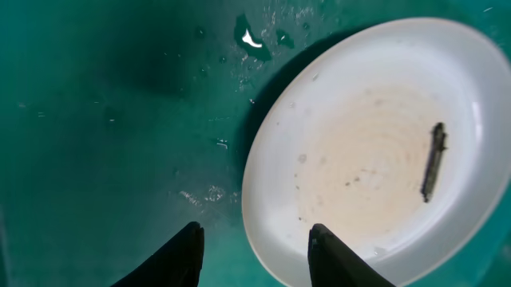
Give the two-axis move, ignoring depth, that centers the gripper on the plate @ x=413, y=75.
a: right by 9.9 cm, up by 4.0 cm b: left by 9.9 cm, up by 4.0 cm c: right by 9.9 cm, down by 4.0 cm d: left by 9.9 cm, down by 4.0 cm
a
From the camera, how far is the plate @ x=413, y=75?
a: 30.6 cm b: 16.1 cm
b
